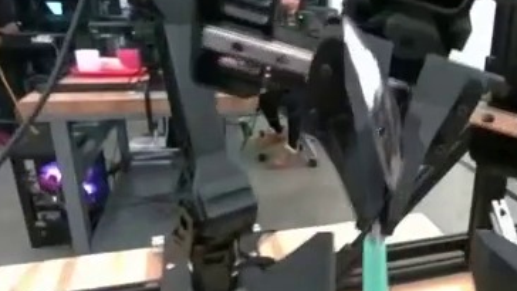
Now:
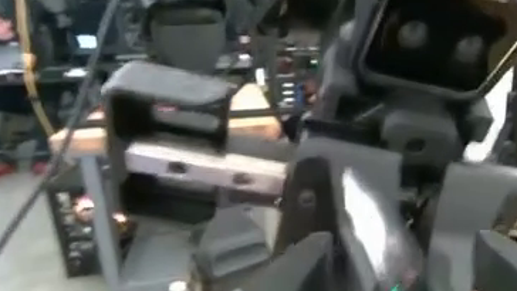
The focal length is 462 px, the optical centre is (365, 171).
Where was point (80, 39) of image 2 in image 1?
[47, 4]
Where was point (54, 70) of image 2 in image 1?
[19, 35]
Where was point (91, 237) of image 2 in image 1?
[60, 206]
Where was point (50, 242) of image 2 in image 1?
[15, 211]
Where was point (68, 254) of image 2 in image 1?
[34, 224]
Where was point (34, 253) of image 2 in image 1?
out of view
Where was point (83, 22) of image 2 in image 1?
out of view
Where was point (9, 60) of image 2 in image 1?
out of view
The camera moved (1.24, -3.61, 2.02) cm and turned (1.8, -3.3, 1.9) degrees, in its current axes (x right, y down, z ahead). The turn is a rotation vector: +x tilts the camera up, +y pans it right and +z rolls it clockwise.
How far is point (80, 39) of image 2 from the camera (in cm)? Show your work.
In image 1: (47, 4)
Lens distortion: small
With the camera's turn undone = (47, 4) rotated by (-1.8, 3.3, -1.9) degrees = (83, 36)
Shift in x = 83 - 80 = 3 px, too small to triangulate
Depth ≈ 355.8 cm
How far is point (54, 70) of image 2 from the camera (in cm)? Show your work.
In image 1: (19, 35)
Lens distortion: small
With the camera's turn undone = (19, 35) rotated by (-1.8, 3.3, -1.9) degrees = (58, 66)
Shift in x = 58 - 54 = 4 px, too small to triangulate
Depth ≈ 342.4 cm
